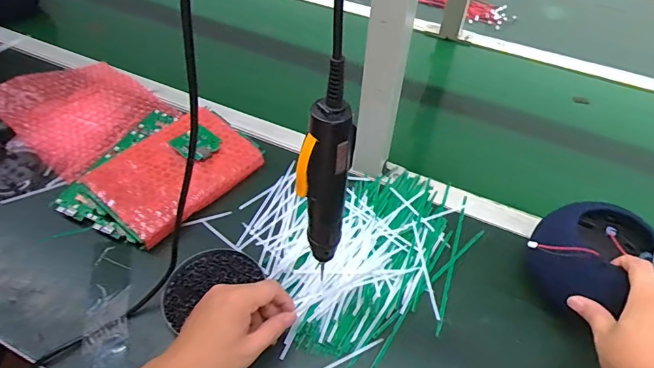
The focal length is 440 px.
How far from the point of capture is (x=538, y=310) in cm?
53.8

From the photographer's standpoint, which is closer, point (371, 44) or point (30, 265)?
point (371, 44)

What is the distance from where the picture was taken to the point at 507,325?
0.521 meters

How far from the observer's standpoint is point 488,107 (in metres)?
1.025

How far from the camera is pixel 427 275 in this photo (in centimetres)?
54.1

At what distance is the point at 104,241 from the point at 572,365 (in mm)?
586

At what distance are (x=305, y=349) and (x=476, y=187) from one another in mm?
822

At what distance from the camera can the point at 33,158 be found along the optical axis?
69.3 centimetres

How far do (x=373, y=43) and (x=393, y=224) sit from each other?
230 millimetres

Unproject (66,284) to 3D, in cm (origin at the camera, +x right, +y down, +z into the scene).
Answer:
(-33.0, 12.8, 56.2)

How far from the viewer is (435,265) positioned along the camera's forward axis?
21.72 inches

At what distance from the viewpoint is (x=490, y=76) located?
0.970m

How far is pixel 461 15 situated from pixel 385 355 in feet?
2.229

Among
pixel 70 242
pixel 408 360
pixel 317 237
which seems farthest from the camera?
pixel 70 242

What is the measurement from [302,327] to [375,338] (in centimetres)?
8.2

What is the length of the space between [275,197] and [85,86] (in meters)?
0.474

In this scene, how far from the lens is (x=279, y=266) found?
54.1 cm

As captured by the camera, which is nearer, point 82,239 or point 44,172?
point 82,239

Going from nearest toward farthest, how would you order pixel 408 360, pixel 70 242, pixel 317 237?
pixel 317 237
pixel 408 360
pixel 70 242

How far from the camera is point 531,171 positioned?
1.084 metres

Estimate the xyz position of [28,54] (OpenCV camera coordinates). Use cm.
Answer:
(-72.1, -31.3, 107.2)

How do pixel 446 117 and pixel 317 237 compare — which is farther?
pixel 446 117

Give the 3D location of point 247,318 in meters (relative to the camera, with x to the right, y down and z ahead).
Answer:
(-0.077, 0.129, 0.426)
